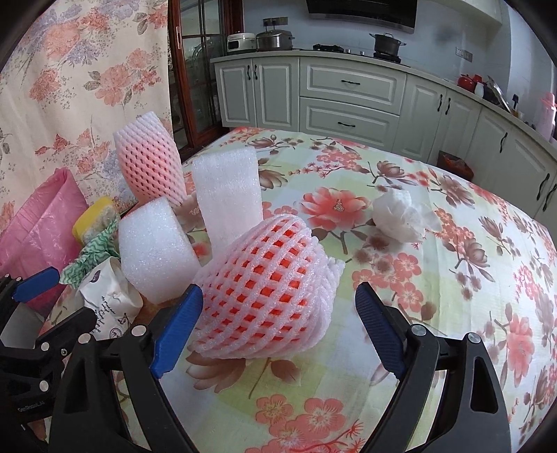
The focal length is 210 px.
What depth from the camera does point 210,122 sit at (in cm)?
193.2

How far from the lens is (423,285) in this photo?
0.523 feet

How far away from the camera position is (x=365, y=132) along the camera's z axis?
4.401ft

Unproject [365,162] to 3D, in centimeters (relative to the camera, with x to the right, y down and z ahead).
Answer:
(13.1, -10.3, 30.0)

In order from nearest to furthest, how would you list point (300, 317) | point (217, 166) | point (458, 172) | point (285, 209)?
point (300, 317) → point (217, 166) → point (285, 209) → point (458, 172)

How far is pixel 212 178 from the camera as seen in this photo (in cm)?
15.6

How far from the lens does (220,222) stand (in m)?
0.174

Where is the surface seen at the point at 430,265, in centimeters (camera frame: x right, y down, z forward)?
(14.9, 3.4, 17.3)

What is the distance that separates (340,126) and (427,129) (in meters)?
0.647

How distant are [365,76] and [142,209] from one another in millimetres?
1499

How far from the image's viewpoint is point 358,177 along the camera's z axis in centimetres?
27.3

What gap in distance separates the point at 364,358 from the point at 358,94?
60.07 inches

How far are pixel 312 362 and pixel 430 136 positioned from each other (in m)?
1.604

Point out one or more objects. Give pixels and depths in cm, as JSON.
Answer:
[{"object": "crumpled white tissue", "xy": [400, 216], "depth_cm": 16.9}, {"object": "table", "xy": [383, 279], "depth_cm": 16.8}]

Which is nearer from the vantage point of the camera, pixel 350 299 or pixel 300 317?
pixel 300 317

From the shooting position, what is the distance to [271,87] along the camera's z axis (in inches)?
54.20

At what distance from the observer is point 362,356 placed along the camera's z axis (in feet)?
0.414

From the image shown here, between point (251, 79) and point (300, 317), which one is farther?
point (251, 79)
